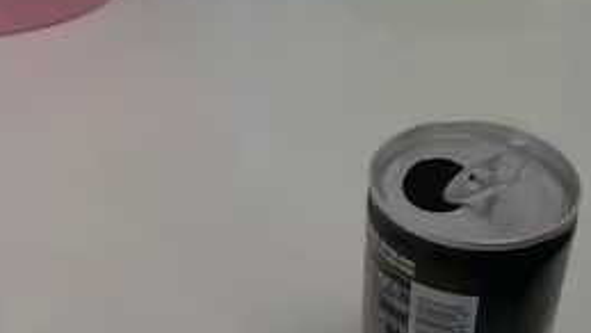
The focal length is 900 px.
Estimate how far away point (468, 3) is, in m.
0.536
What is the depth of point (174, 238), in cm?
35.9
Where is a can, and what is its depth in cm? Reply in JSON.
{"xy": [468, 256], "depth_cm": 20.5}
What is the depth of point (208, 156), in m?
0.405
